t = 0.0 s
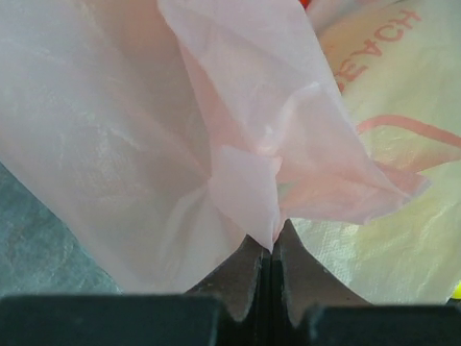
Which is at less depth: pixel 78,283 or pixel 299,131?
Pixel 299,131
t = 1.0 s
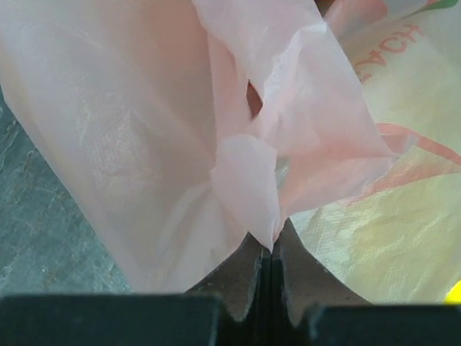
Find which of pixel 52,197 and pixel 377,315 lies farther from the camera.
Pixel 52,197
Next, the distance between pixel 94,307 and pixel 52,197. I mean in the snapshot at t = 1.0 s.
290 millimeters
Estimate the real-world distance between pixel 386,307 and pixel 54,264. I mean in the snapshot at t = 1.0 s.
310 millimeters
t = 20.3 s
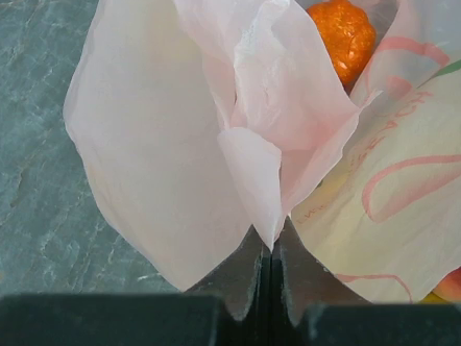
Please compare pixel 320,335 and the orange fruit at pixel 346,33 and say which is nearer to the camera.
Pixel 320,335
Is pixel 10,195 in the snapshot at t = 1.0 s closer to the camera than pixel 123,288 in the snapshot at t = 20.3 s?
Yes
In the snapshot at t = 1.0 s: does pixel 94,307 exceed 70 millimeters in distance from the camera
No
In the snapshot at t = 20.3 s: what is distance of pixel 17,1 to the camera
448 millimeters
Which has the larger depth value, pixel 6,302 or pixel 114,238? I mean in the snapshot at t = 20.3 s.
Pixel 114,238
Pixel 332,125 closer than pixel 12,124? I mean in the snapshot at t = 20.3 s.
Yes
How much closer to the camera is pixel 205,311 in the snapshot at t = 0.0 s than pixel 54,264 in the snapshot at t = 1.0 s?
269 millimeters
